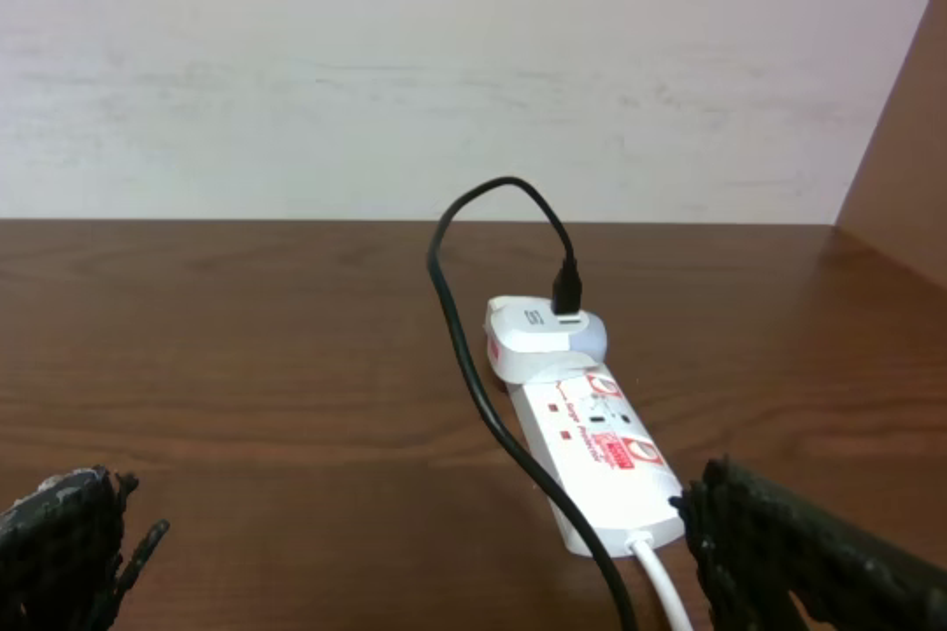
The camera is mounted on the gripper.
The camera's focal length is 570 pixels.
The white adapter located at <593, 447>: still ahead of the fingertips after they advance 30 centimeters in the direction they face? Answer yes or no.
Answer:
No.
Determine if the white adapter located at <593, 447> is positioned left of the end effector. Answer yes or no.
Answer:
No.
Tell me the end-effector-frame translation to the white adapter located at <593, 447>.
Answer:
Right: 10.4 centimeters, down: 11.8 centimeters and forward: 17.1 centimeters.
